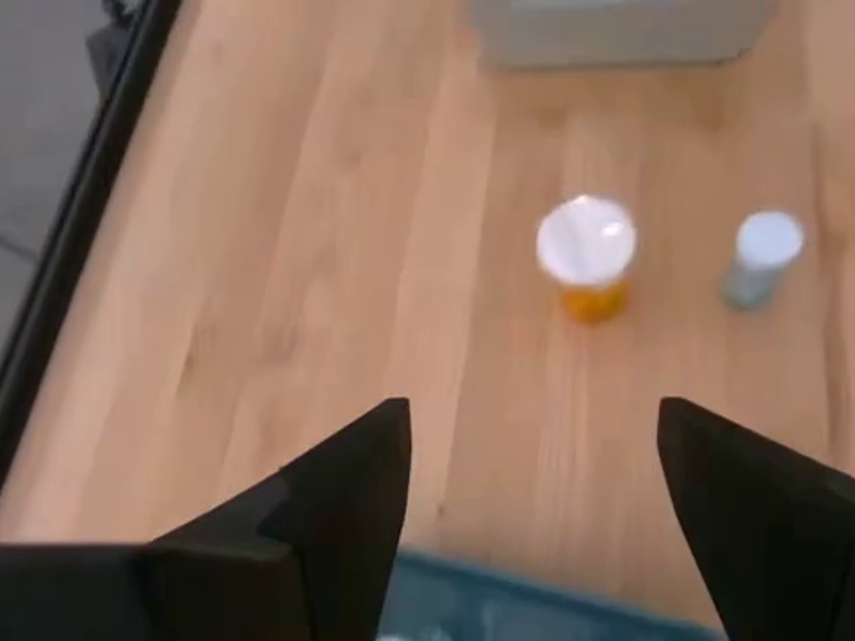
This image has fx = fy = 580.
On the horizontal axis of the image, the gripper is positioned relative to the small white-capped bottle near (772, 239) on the left.
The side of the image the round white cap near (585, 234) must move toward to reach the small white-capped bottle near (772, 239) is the right.
